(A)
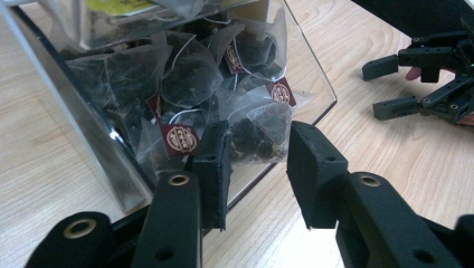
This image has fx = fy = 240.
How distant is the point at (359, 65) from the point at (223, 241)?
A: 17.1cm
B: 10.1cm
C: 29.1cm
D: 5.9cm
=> C
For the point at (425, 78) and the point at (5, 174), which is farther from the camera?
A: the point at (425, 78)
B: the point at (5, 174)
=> A
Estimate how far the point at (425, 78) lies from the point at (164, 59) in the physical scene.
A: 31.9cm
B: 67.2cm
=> A
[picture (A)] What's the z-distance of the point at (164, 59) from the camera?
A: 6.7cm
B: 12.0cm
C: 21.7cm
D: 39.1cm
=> B
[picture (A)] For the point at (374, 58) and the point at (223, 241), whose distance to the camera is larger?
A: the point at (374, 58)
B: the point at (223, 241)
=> A
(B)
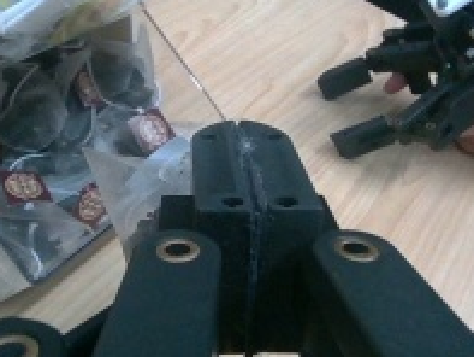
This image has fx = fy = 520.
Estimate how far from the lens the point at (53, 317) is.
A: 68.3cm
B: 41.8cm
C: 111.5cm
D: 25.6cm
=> D
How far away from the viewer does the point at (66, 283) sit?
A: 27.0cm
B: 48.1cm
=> A
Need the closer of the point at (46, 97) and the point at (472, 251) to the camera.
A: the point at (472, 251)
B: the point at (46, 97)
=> B
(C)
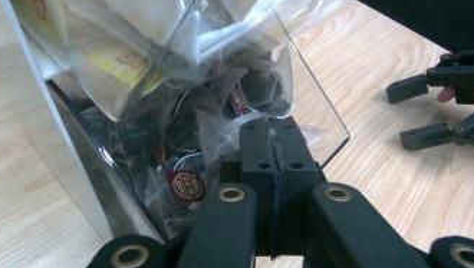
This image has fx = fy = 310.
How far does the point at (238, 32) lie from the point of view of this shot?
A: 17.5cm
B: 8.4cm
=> B
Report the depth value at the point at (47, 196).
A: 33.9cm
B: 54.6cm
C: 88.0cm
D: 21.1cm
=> D
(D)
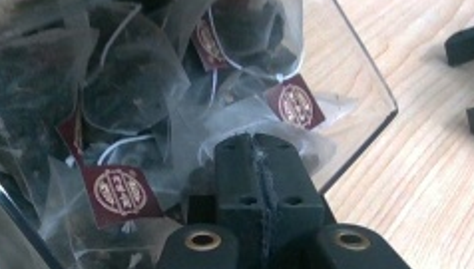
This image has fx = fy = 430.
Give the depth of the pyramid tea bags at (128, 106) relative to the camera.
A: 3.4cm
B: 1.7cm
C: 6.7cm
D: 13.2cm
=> D
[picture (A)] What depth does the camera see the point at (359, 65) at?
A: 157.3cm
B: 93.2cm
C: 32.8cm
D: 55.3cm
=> C
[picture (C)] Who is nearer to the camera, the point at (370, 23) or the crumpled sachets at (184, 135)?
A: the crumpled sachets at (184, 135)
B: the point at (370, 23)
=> A
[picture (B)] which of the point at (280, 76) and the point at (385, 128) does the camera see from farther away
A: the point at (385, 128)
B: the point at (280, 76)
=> B
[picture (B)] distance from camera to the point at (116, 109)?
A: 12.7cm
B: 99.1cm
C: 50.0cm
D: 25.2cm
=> D
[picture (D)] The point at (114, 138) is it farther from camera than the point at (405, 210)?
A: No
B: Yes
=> A
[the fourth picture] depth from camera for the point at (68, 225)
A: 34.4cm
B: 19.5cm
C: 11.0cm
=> C
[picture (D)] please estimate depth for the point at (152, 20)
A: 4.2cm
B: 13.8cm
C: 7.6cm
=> B
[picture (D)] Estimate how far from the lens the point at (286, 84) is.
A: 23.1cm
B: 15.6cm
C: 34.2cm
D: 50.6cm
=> B
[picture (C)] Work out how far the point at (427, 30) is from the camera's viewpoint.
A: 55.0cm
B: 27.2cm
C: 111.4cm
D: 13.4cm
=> C
